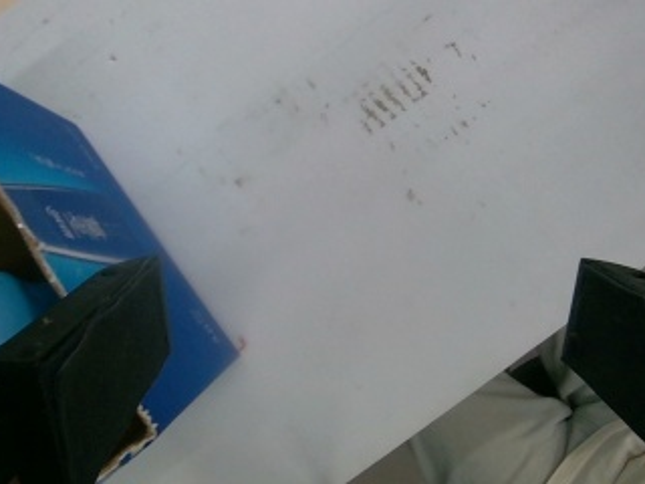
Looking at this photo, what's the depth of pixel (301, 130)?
37.0 centimetres from the camera.

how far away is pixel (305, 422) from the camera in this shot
Maybe 36.4 centimetres.

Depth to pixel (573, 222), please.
Approximately 36.2 centimetres.

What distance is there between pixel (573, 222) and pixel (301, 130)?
Roughly 24.0 centimetres.

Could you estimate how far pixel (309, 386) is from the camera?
Maybe 36.5 centimetres.

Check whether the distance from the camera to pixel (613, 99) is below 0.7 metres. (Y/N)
Y

